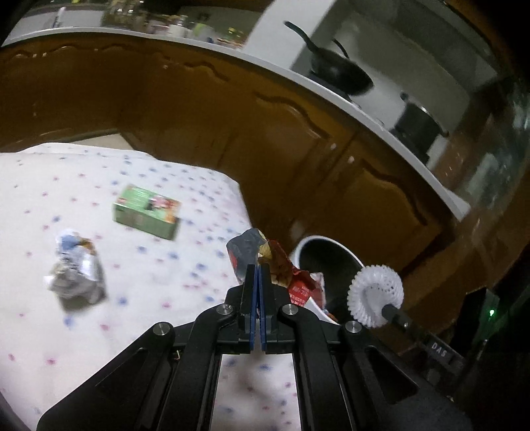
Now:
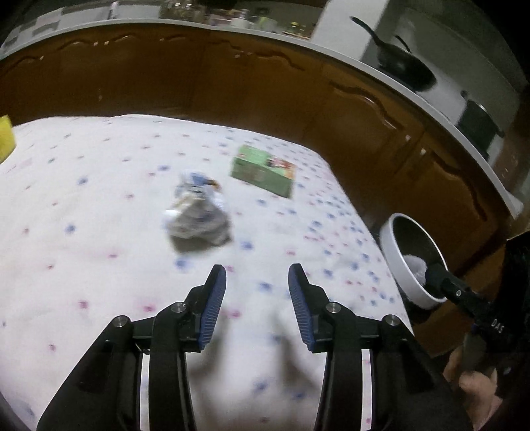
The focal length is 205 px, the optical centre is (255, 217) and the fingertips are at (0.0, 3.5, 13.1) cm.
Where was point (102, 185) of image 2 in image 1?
[10, 242]
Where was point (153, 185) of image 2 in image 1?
[46, 240]
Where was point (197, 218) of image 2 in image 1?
[65, 286]
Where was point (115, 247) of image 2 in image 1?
[23, 307]
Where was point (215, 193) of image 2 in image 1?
[85, 254]
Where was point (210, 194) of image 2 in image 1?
[79, 257]
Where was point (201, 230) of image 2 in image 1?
[74, 293]
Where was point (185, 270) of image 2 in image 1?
[71, 328]
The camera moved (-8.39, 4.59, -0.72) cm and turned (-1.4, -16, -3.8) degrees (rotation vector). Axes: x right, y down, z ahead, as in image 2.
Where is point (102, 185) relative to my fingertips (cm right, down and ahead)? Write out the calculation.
In image 1: (10, 242)
Lens distortion: too large to triangulate
Depth ≈ 19.2 cm
Right of the camera ≈ -18.1 cm
Down from the camera ≈ -3.8 cm
From the fingertips = (right, down, depth) - fingertips = (-18.1, -3.8, 19.2) - (0.0, 3.5, 13.1) = (-18.1, -7.3, 6.1) cm
Would closing now pinch that exact spot? no
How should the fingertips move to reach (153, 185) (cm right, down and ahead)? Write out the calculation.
In image 1: (46, 240)
Lens distortion: too large to triangulate
Depth ≈ 22.0 cm
Right of the camera ≈ -12.1 cm
Down from the camera ≈ -3.8 cm
From the fingertips = (right, down, depth) - fingertips = (-12.1, -3.8, 22.0) - (0.0, 3.5, 13.1) = (-12.1, -7.3, 8.9) cm
Would closing now pinch that exact spot? no
